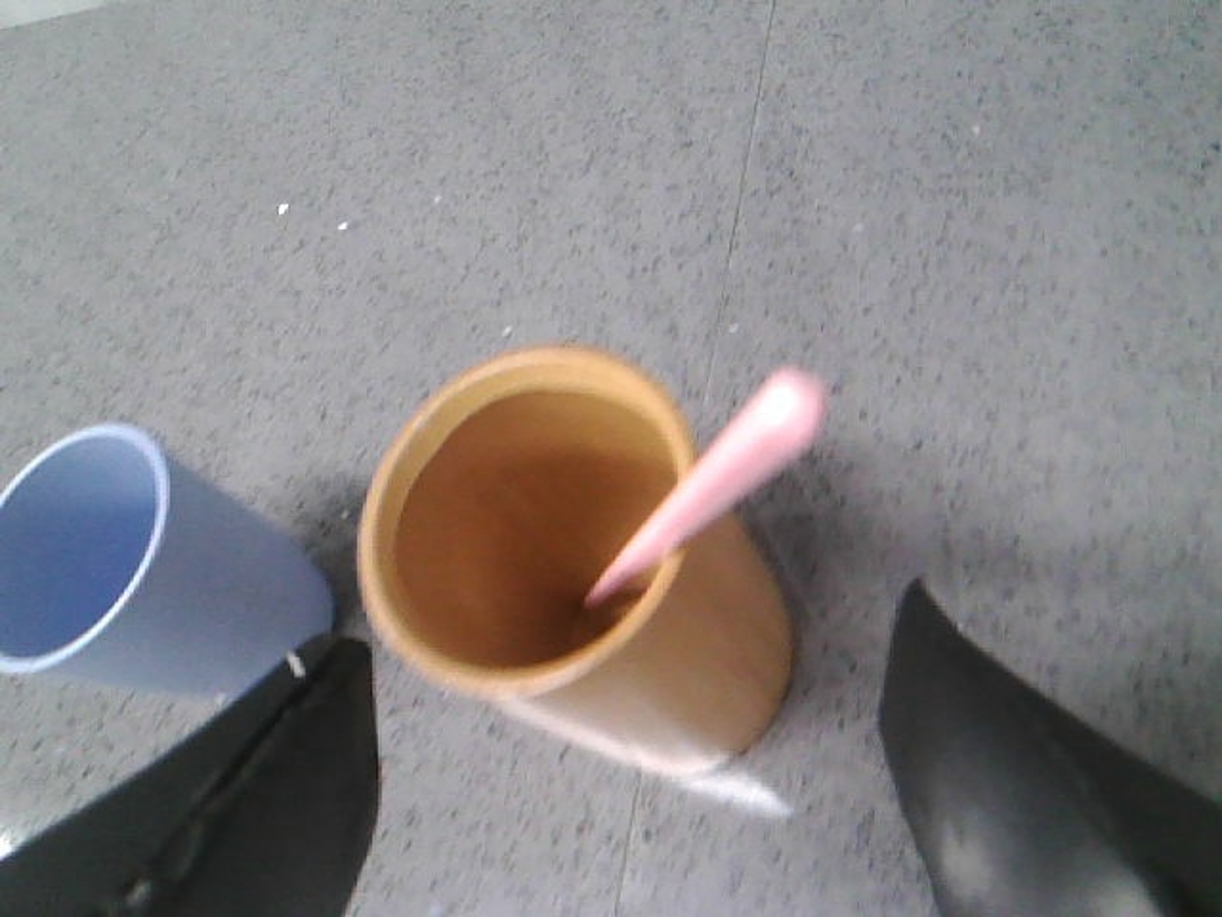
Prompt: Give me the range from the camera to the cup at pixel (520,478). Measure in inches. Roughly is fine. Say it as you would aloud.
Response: ten inches

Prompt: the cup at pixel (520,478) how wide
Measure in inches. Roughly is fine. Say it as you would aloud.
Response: three inches

